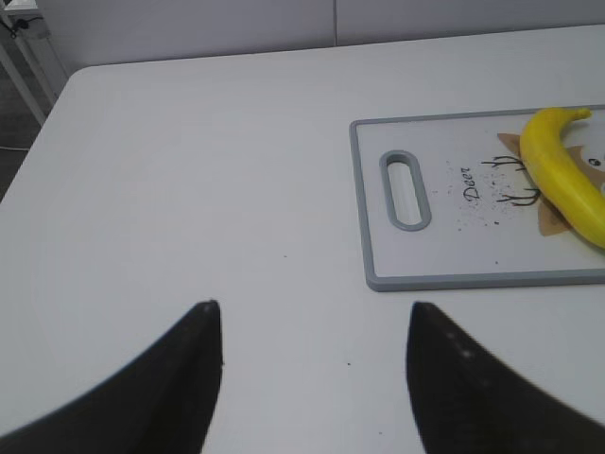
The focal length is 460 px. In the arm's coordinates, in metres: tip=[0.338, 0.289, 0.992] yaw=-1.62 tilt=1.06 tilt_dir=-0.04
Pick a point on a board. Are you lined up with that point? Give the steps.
Board: pixel (455, 274)
Going straight down, the gripper lands: below the image
Gap right in the image ≈ 0.120 m
Gap up in the image ≈ 0.164 m
Image right, in the arm's axes = (cos(yaw), sin(yaw)) = (cos(-1.62), sin(-1.62)) = (-0.049, -0.999)
Image up, in the arm's axes = (-sin(yaw), cos(yaw)) = (0.999, -0.049)
Move = gap right · image right + gap up · image up = 0.120 · (-0.049, -0.999) + 0.164 · (0.999, -0.049) = (0.158, -0.128) m
Target = tip + move = (0.338, 0.289) + (0.158, -0.128) = (0.496, 0.161) m
Length of the move = √(0.158² + (-0.128)²) = 0.203 m
Lined up (within 0.02 m)? 0.203 ≥ 0.02, so no
